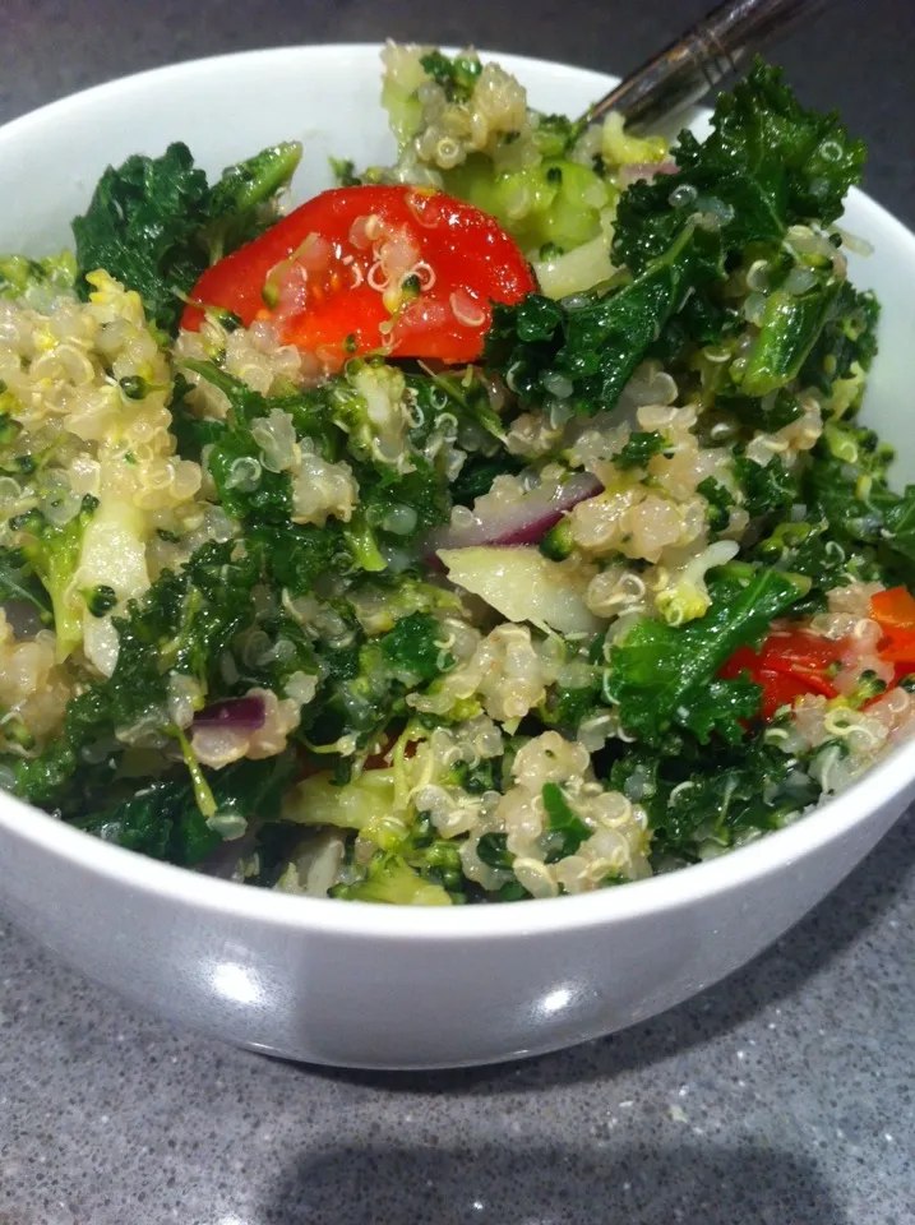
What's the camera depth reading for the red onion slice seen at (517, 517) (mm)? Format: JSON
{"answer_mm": 253}
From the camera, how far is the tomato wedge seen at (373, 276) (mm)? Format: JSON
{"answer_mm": 257}
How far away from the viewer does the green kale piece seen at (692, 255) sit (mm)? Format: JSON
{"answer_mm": 247}
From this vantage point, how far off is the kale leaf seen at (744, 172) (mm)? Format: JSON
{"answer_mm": 252}
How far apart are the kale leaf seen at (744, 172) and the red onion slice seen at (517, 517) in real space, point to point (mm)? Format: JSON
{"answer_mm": 61}
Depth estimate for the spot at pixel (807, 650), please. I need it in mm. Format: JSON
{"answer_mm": 249}
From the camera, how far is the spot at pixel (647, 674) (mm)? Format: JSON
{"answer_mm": 237}
